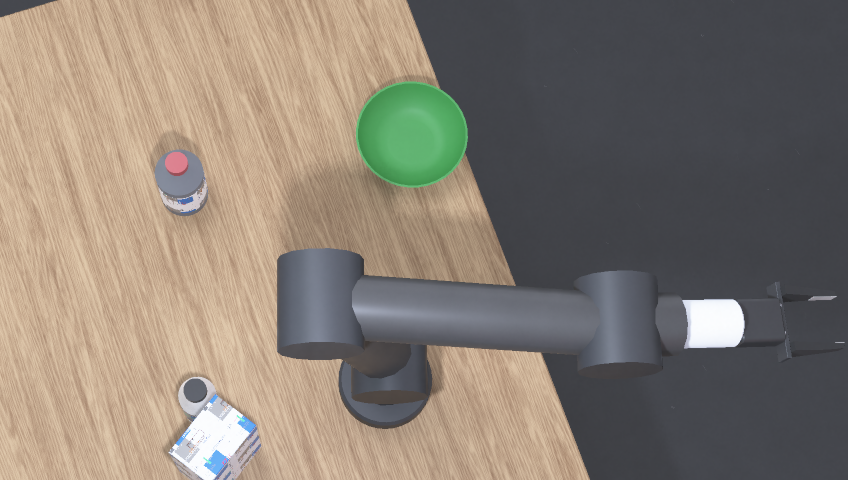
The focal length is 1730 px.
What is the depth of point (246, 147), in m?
2.462
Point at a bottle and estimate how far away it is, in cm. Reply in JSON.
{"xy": [195, 396], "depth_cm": 222.9}
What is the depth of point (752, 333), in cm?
200.9
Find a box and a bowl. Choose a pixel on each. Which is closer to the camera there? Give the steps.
Box: at (216, 443), depth ≈ 217.1 cm
Bowl: at (411, 134), depth ≈ 247.6 cm
Compare the depths: 217.1 < 247.6
Answer: box
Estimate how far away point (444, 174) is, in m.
2.429
